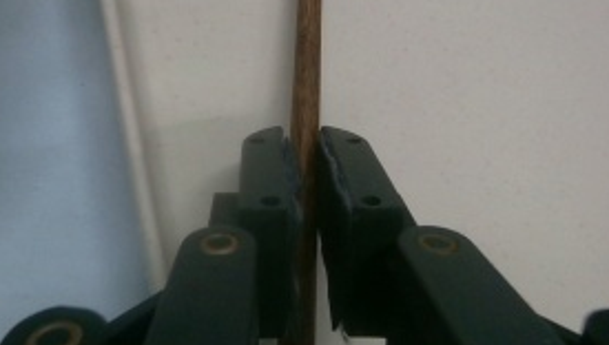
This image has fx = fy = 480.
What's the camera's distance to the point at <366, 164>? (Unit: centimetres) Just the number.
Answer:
8.8
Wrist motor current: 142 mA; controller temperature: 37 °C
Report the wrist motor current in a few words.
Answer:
142 mA
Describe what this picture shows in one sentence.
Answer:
A black two-fingered gripper is around a thin brown wooden stick above a pale surface, with a blue-grey area on the left.
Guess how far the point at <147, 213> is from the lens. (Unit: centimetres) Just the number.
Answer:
10.2
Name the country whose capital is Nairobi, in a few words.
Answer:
Kenya
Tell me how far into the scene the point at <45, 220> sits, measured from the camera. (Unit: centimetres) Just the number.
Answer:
9.4
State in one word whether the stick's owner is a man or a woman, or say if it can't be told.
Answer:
Unknown
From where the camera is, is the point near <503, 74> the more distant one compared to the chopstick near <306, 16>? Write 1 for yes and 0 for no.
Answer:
1
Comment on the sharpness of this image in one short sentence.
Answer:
The image is somewhat soft and blurry.
